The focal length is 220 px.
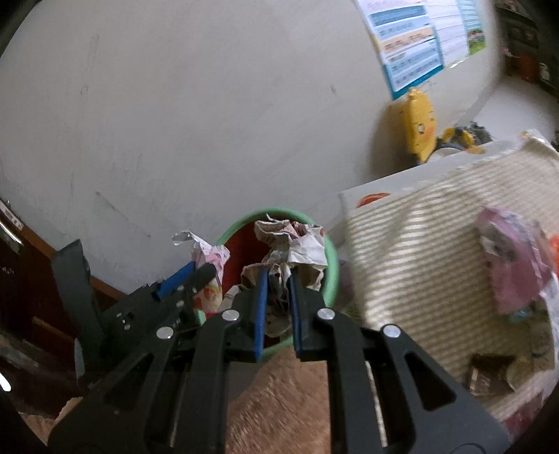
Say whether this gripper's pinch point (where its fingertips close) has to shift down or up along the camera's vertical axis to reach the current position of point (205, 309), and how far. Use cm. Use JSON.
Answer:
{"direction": "down", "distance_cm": 5.3}

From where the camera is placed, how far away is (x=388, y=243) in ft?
0.812

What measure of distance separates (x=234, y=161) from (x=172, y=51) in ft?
0.904

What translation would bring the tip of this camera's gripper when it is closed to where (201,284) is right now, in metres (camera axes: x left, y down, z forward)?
(0.075, 0.025, 0.061)

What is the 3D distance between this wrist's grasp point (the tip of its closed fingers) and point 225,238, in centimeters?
26.5

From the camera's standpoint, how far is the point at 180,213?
0.468 metres

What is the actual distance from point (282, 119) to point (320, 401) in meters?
0.485

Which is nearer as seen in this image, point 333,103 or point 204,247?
point 204,247

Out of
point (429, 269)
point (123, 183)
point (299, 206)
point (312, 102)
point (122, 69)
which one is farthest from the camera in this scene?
point (299, 206)

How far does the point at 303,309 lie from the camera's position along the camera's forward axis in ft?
0.273

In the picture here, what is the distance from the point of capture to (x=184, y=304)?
0.523 feet

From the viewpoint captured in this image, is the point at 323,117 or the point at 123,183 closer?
the point at 123,183

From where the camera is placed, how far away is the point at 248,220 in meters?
0.372

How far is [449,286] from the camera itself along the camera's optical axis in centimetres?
18.7

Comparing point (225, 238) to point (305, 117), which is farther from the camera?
point (305, 117)

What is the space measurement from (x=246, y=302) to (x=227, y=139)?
395 mm

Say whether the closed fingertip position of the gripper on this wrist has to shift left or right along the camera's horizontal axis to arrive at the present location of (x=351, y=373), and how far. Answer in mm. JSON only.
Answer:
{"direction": "right", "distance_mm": 20}

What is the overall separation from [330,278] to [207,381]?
0.734ft

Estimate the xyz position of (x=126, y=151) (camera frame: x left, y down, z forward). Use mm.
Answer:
(302, -136, 335)

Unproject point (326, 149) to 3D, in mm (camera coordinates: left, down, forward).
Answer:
(-124, -180, 530)

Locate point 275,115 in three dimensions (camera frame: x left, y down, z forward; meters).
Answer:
(0.006, -0.223, 0.427)

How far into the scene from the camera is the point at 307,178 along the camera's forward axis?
56.1 centimetres

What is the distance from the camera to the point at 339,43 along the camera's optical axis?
0.362 meters

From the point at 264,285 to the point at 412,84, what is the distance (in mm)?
757

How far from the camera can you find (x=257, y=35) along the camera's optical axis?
30.2 centimetres

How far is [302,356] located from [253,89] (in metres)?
0.440

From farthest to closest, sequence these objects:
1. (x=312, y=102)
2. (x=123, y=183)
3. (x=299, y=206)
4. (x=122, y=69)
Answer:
(x=299, y=206)
(x=312, y=102)
(x=123, y=183)
(x=122, y=69)
